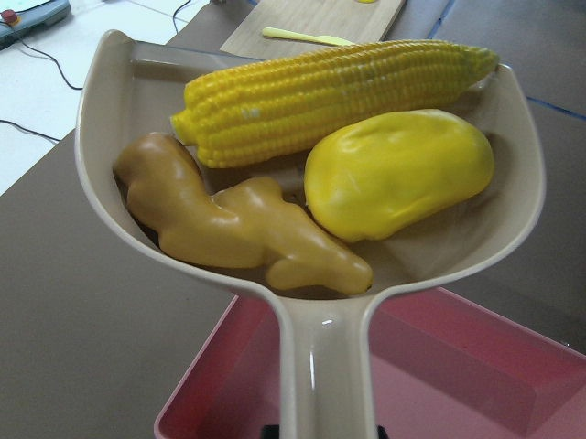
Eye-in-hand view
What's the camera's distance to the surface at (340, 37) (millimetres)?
Approx. 734 millimetres
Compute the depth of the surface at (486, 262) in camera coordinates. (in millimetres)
Approx. 174 millimetres
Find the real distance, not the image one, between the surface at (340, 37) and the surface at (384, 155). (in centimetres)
Approx. 61.9 centimetres
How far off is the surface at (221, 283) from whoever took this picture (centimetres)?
Approx. 15.5 centimetres
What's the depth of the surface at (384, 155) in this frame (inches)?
Approx. 7.4 inches
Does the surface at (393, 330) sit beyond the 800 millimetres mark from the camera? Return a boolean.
False
